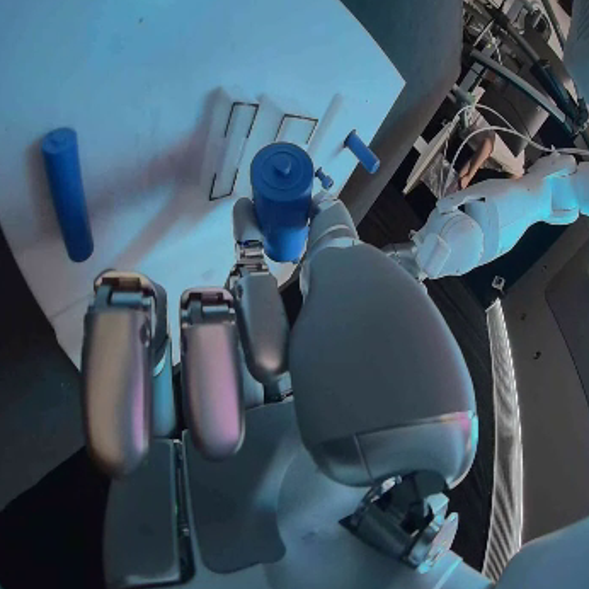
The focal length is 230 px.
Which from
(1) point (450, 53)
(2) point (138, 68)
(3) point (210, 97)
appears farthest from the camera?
(1) point (450, 53)

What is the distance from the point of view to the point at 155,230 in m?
0.13

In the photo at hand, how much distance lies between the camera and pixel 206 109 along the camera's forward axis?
9.7cm

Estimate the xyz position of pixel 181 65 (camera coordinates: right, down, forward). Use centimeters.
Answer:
(-4.9, -7.7, 7.1)

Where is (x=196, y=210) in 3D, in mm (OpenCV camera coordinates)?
(-68, -46, 146)

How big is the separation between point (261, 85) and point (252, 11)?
3.8 cm

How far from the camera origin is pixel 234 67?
0.292 ft

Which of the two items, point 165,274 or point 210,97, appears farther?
point 165,274

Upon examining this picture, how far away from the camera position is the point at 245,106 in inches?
3.93

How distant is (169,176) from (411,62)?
303 mm

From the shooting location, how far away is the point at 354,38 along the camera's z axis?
0.12m

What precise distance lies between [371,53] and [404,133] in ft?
1.11

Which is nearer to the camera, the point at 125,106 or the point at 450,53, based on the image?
the point at 125,106

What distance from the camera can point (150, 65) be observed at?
62mm

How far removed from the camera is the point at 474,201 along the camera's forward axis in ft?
1.00

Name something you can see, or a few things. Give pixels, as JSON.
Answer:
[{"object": "long blue rod", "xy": [65, 191]}]

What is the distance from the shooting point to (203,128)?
104 mm
